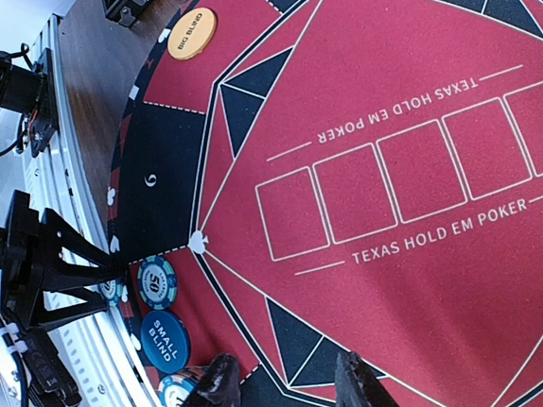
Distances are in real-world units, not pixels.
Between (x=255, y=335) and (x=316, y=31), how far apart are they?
0.627 ft

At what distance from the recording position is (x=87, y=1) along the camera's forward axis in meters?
0.36

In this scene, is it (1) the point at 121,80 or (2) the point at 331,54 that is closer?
(2) the point at 331,54

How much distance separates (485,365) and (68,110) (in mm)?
459

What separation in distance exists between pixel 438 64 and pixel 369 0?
2.49 inches

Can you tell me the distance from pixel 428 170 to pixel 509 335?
0.311 ft

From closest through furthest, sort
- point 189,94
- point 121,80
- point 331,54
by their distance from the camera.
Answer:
point 331,54 < point 189,94 < point 121,80

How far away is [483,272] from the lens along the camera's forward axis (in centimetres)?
12.9

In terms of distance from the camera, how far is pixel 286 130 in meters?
0.18

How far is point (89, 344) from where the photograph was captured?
0.26 meters

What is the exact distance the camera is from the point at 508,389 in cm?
11.3

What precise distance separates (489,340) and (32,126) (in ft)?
1.70

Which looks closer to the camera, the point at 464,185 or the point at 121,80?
the point at 464,185

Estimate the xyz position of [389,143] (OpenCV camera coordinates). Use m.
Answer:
(0.061, -0.031, 0.157)

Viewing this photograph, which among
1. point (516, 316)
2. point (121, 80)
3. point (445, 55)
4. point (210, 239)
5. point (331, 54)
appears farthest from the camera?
point (121, 80)

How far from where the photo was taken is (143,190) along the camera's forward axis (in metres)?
0.24

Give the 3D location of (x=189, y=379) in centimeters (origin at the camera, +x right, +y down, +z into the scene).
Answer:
(-4.8, 10.1, 16.3)

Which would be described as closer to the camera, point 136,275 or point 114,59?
point 136,275

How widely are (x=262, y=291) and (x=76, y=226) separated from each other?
223 mm

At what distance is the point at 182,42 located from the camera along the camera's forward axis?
0.759 feet

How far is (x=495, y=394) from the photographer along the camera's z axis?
116 mm

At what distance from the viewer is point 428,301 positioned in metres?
0.14

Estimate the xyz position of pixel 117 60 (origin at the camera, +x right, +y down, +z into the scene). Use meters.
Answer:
(-0.161, -0.147, 0.286)
